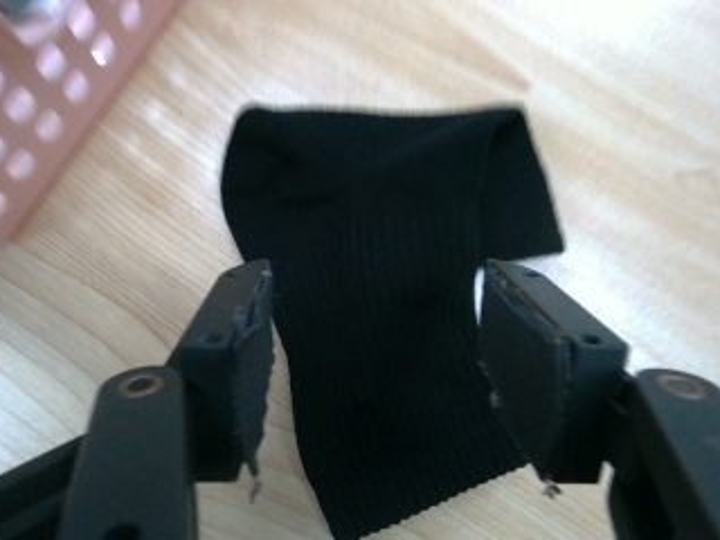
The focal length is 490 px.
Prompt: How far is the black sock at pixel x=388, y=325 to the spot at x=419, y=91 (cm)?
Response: They're about 8.7 cm apart.

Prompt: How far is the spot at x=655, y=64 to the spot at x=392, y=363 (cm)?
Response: They're about 15.0 cm apart.

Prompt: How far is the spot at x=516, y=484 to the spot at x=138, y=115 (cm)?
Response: They're about 18.8 cm apart.

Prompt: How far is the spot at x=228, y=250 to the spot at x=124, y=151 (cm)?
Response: They're about 5.2 cm apart.

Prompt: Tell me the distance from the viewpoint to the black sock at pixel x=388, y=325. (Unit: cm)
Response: 17.1 cm.

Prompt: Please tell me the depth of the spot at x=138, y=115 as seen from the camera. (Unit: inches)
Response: 6.8 in.

